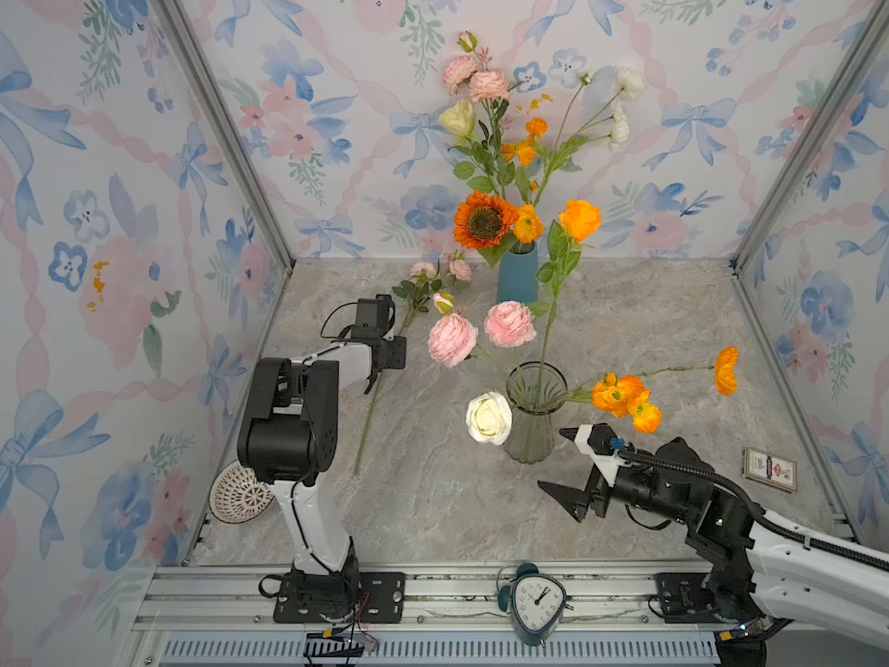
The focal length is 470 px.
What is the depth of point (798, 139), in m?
0.994
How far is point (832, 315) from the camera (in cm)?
94.4
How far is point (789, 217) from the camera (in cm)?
108.3
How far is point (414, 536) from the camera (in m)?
0.823
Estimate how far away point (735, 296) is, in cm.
117.7
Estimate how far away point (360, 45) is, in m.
0.861
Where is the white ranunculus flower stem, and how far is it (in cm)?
(612, 125), 85.4 cm
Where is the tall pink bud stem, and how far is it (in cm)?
(467, 40), 81.7 cm
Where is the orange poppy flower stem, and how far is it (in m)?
(530, 224), 0.736 m
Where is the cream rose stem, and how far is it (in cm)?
(457, 119), 84.5 cm
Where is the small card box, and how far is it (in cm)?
(780, 472), 87.3 cm
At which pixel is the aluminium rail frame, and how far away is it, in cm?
(454, 619), 74.4 cm
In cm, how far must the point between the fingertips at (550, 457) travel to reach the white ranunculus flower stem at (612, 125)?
58.7
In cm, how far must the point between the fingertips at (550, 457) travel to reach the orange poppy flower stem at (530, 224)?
36.4
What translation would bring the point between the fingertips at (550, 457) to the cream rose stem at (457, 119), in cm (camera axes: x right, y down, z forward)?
-15.1, -56.9, 10.5
